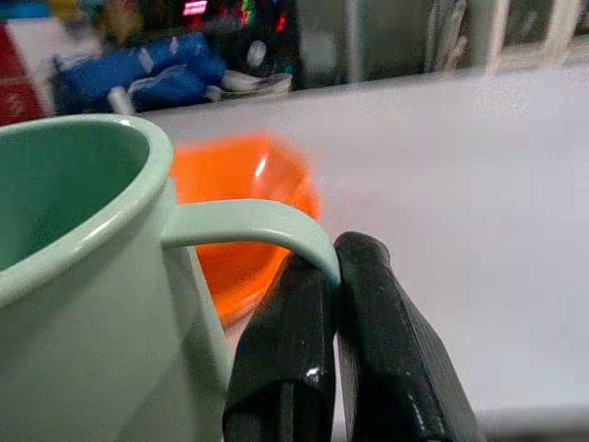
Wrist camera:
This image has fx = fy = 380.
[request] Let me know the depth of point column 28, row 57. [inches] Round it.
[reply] 31 in.
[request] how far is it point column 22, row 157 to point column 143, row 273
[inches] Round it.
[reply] 3 in.
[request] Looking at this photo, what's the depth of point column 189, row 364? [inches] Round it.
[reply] 4 in.
